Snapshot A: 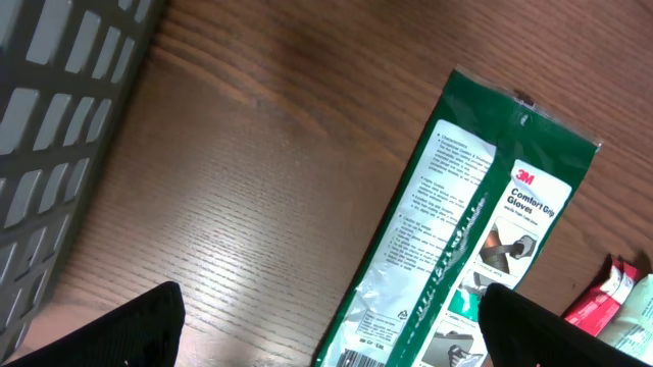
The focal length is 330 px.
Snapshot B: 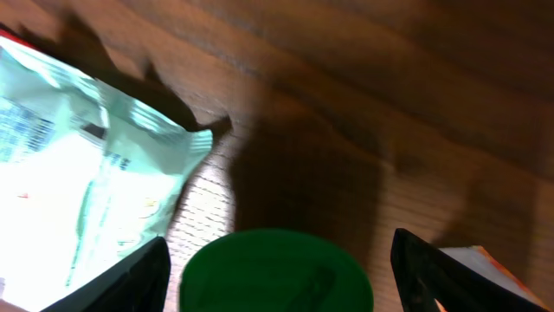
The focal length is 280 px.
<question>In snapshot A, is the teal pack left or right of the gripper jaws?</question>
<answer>right</answer>
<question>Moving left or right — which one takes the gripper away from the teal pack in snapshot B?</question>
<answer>right</answer>
